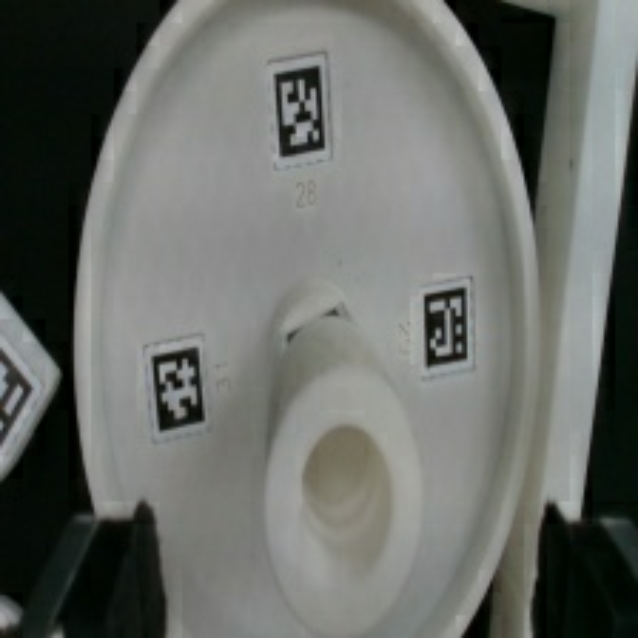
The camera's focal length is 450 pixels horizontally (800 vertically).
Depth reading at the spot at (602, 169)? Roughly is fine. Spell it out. nineteen centimetres
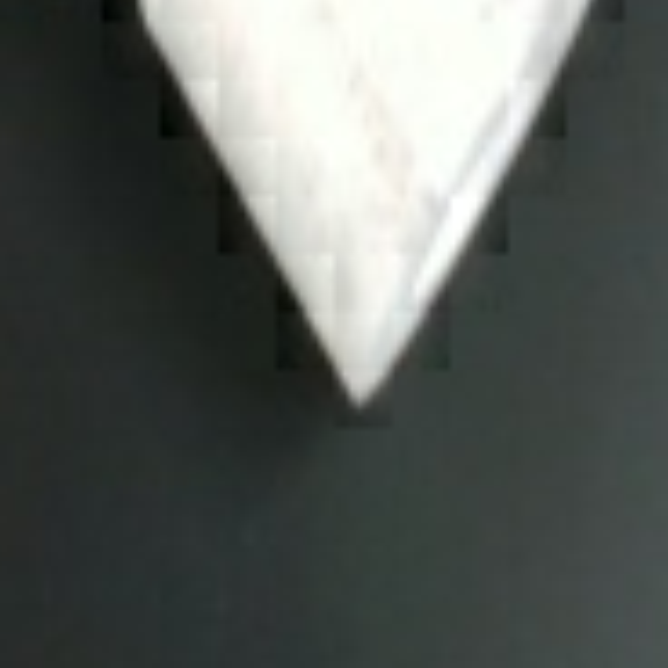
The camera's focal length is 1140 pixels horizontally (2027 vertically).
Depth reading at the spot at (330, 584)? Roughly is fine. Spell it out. sixteen centimetres
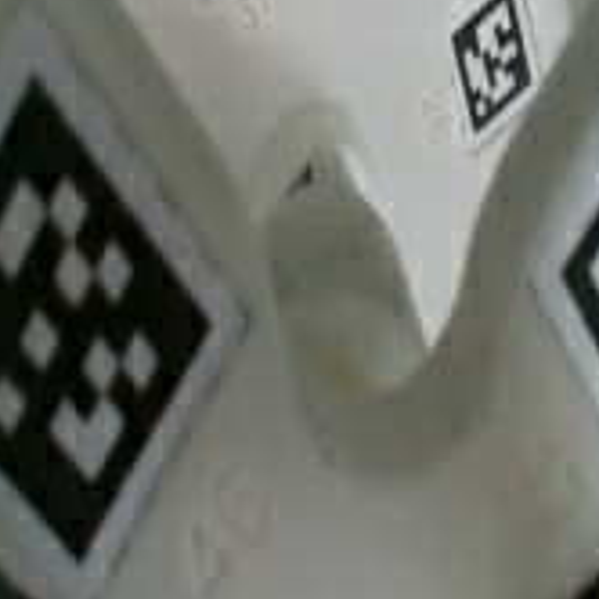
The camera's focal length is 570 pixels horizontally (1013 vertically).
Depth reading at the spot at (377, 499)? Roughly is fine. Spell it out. seven centimetres
